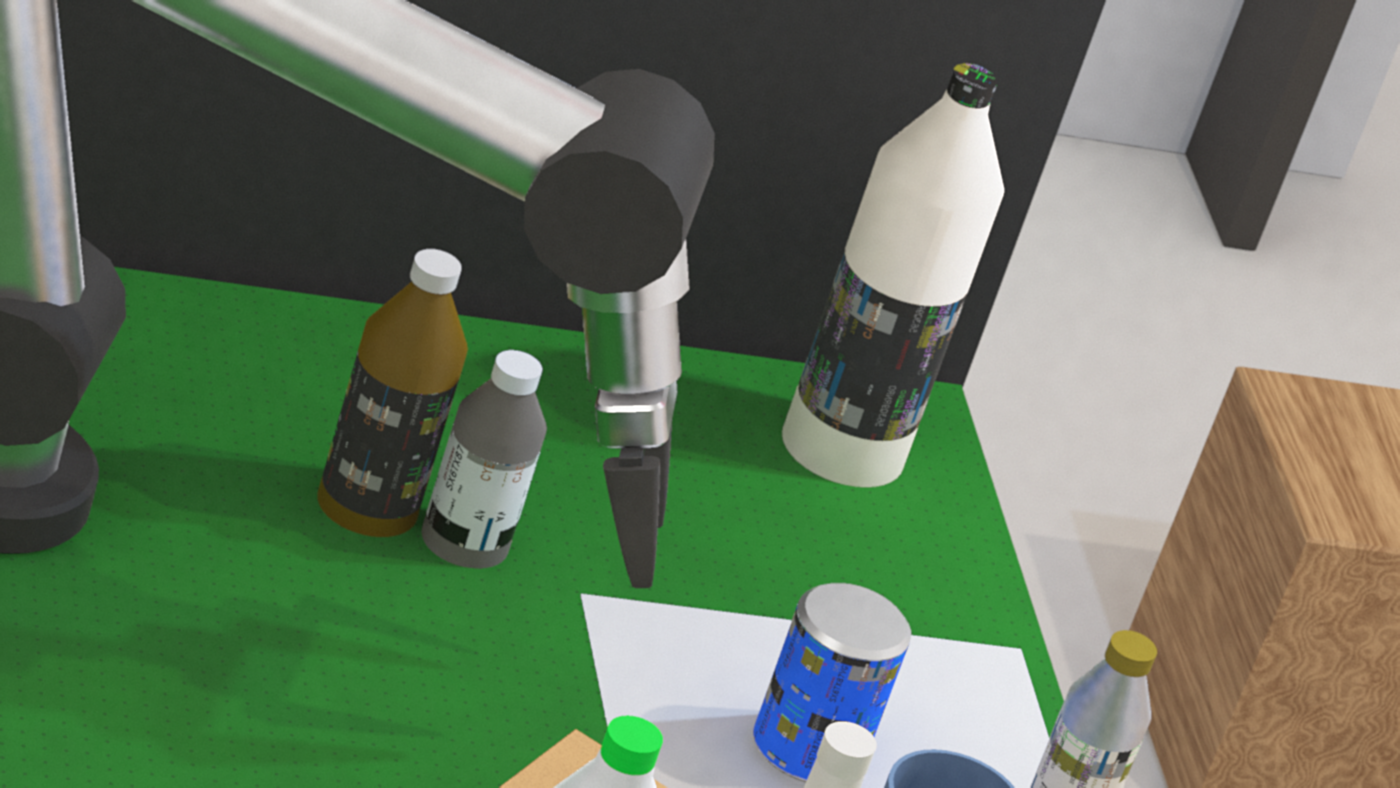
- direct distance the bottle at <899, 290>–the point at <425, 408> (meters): 0.36
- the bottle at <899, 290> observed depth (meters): 3.28
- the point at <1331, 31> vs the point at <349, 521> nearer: point at <349, 521>
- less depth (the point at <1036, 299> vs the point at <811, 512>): point at <811, 512>
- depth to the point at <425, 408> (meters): 3.12
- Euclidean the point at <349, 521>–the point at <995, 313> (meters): 2.27
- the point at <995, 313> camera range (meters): 5.36
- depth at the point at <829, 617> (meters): 3.04
